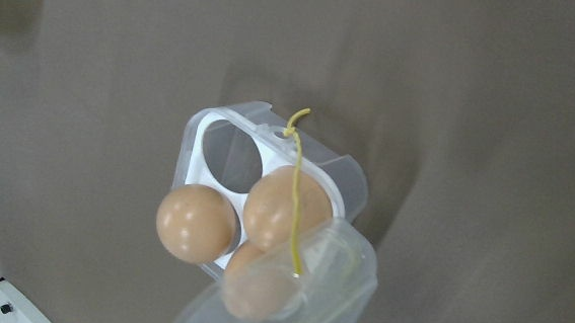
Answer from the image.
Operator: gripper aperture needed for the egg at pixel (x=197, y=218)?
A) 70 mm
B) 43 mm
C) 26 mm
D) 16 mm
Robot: B) 43 mm
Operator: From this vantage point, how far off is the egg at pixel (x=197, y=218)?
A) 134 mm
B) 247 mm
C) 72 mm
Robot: B) 247 mm
